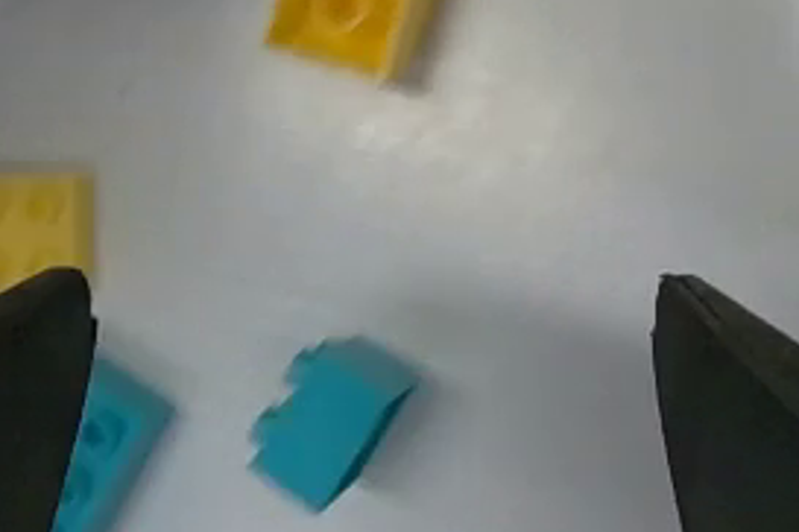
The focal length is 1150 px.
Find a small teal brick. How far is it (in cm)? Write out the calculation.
Location: (349, 387)
Edge pixels: (293, 394), (375, 446)
Size in pixels = √((375 - 293)² + (446 - 394)²) = 97 px
Actual size ≈ 2.1 cm
Depth = focal length · actual size / size in pixels = 1150 · 2.1 / 97 = 24.9 cm
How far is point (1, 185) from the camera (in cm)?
29.5
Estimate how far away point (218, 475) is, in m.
0.29
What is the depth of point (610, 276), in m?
0.27
